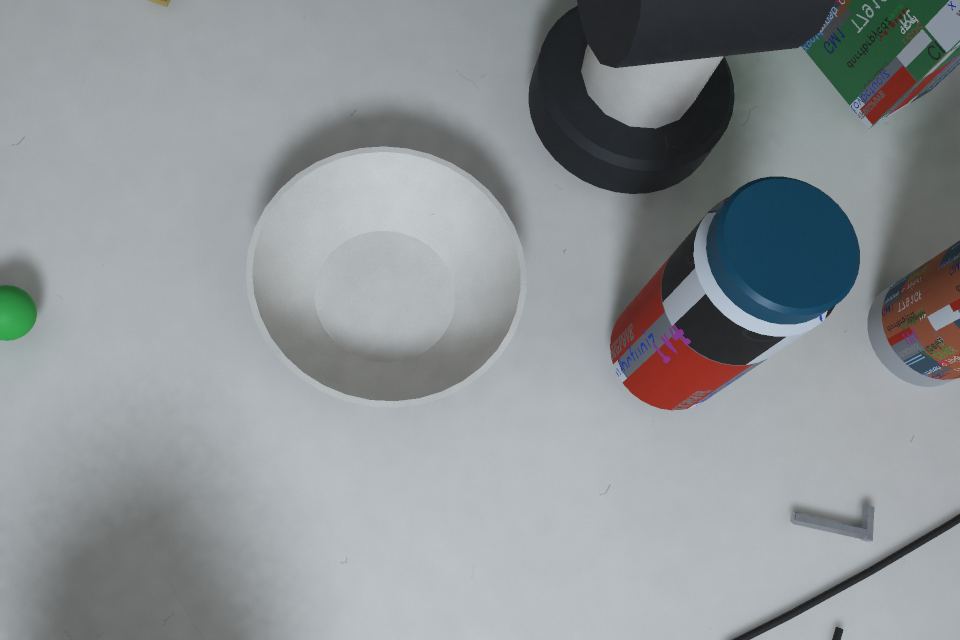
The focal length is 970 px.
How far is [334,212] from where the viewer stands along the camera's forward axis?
19.20 inches

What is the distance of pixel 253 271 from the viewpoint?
44.8cm

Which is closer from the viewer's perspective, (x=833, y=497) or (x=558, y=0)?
(x=833, y=497)

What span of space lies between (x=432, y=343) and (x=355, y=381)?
0.047m

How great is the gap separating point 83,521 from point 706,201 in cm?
35.7

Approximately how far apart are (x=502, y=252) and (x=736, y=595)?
0.663 ft

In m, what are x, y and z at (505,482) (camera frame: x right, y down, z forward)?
(0.012, 0.079, 0.470)

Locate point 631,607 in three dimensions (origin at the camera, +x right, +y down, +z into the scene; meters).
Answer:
(0.072, 0.137, 0.459)

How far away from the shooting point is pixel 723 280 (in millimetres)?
364

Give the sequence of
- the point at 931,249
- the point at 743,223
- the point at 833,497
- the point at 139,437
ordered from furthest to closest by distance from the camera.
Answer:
the point at 931,249, the point at 833,497, the point at 139,437, the point at 743,223

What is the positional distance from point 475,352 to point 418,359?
0.101 feet

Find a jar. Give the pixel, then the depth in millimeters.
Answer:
(736, 292), 361 millimeters

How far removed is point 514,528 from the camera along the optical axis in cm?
46.3

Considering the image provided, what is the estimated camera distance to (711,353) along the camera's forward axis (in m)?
0.405

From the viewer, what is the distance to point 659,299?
41.9 cm

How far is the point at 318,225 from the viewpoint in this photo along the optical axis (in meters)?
0.485

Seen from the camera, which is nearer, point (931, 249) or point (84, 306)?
point (84, 306)

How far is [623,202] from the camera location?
0.529 metres
